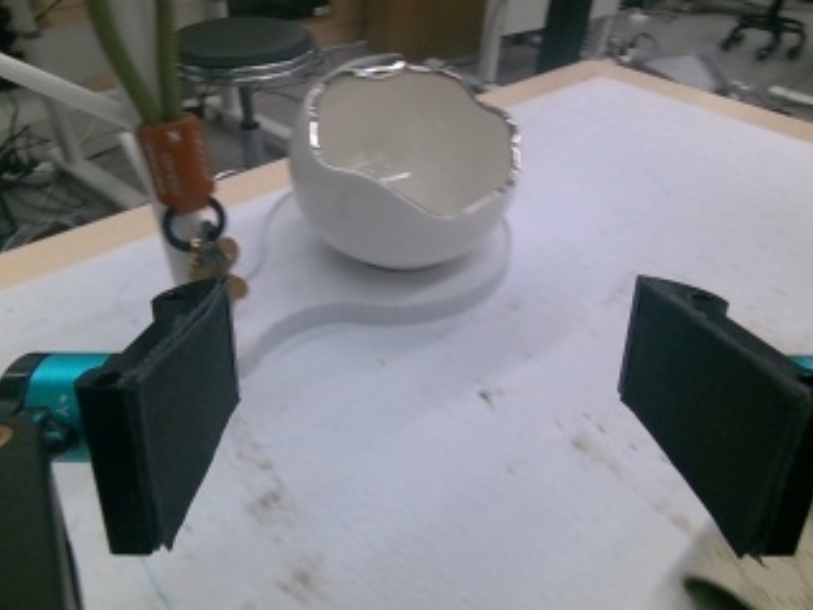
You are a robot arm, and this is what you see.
- Check whether the width of the white egg-shaped bowl is under 0.058 m. Answer in JSON.
- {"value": false}
- Estimate the distance from the camera to the white egg-shaped bowl. [m] Answer in JSON.
- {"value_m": 0.37}
